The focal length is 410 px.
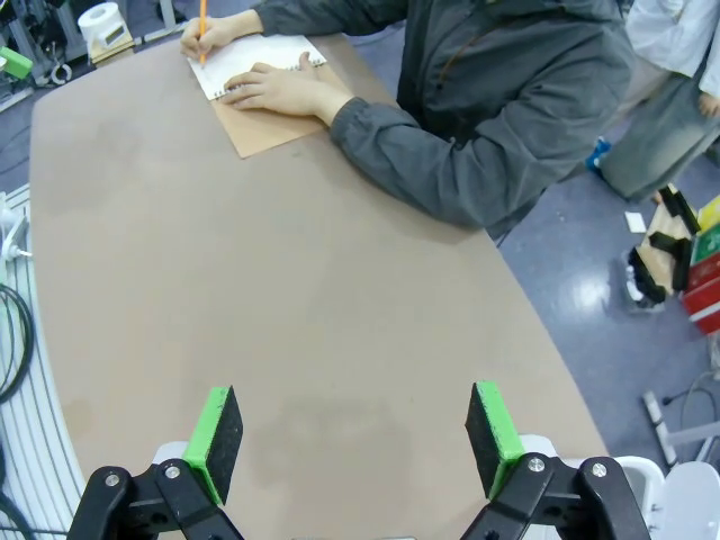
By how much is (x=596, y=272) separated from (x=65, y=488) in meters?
1.946

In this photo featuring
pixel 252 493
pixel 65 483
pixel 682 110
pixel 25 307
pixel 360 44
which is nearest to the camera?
pixel 252 493

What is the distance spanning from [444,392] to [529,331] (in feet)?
0.468

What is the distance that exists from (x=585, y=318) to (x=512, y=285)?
1273 millimetres

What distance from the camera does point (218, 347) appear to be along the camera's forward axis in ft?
1.427

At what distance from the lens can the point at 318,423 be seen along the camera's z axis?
1.376 feet

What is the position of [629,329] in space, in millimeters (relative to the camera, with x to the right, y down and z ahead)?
(1208, 212, 1548)

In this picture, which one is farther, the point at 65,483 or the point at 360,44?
the point at 360,44

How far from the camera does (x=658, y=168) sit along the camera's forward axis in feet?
4.861

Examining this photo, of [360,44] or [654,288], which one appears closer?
[654,288]

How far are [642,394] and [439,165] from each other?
1631 mm

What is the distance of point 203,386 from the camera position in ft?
1.366

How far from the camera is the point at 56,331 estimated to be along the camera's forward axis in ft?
1.338

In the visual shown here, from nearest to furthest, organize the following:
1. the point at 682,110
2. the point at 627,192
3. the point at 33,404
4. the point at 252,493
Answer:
the point at 252,493 → the point at 33,404 → the point at 682,110 → the point at 627,192

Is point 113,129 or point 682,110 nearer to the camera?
point 113,129

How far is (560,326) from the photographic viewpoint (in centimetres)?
150.4

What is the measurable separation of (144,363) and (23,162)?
1819 mm

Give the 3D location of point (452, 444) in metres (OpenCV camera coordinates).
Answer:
(0.105, 0.184, 0.429)

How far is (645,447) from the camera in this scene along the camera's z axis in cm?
135.5

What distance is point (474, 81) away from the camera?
1.695 ft

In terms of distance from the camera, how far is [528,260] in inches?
62.66

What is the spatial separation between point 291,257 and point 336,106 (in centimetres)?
21.8

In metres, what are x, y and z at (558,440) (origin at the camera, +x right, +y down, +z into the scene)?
(0.248, 0.198, 0.444)
